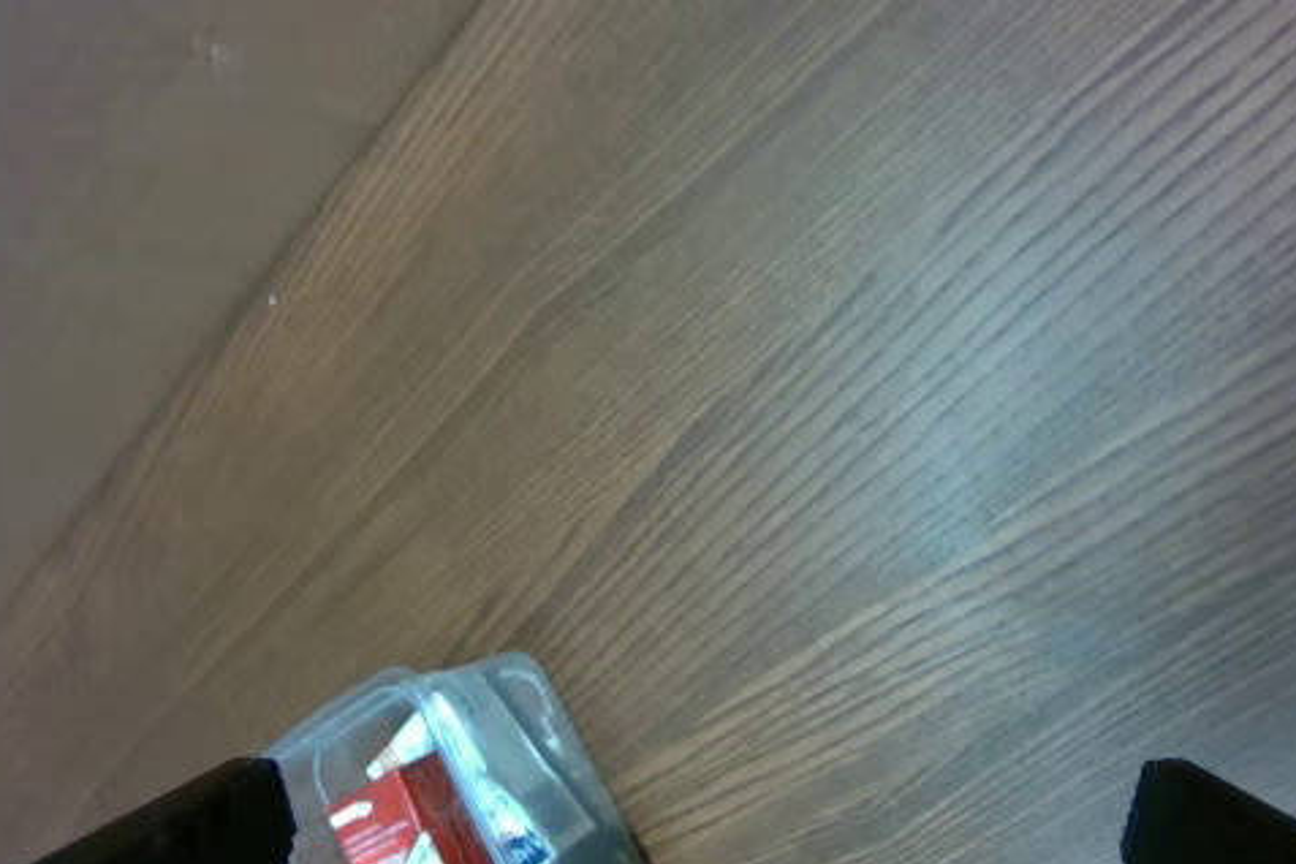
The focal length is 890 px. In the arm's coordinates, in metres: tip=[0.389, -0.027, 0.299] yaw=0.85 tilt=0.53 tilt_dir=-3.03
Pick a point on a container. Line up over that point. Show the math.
Container: at (476, 710)
Going straight down, the gripper lands at: (990, 515)
Error right in the image: about -0.244 m
Error up in the image: about -0.109 m
Image right, in the arm's axes = (cos(yaw), sin(yaw)) = (cos(0.85), sin(0.85)) = (0.660, 0.751)
Image up, in the arm's axes = (-sin(yaw), cos(yaw)) = (-0.751, 0.660)
Move = error right * image right + error up * image up = -0.244 * (0.660, 0.751) + (-0.109) * (-0.751, 0.660) = (-0.079, -0.255) m
Target = tip + move = (0.389, -0.027) + (-0.079, -0.255) = (0.310, -0.282) m
Length of the move = sqrt((-0.079)^2 + (-0.255)^2) = 0.267 m
Lined up before moving (within 0.02 m)? 0.267 >= 0.02, so no
